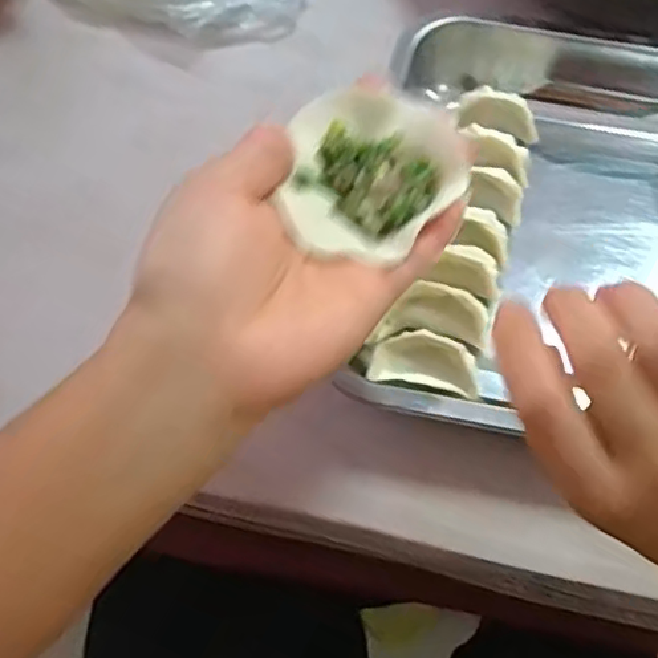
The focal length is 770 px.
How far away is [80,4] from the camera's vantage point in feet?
1.824

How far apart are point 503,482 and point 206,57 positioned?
0.345 m

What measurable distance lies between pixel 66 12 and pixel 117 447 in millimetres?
395

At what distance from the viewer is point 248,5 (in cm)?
53.5

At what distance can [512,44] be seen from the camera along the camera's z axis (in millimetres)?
493

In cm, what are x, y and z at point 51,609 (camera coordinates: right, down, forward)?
(-9.7, 10.1, 28.8)

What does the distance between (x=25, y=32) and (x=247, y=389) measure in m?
0.406

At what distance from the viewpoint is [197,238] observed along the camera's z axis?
0.267 meters

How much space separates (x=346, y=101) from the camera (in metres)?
0.314

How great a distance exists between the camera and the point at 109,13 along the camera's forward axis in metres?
0.554

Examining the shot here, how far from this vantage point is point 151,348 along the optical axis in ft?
0.849

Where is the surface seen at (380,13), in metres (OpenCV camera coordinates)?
(0.041, -0.220, 0.556)

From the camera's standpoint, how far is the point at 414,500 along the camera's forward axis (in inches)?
15.34

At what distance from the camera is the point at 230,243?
0.897ft

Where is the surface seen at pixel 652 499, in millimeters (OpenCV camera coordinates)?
(99, 52, 220)

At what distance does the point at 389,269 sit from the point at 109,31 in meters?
0.357
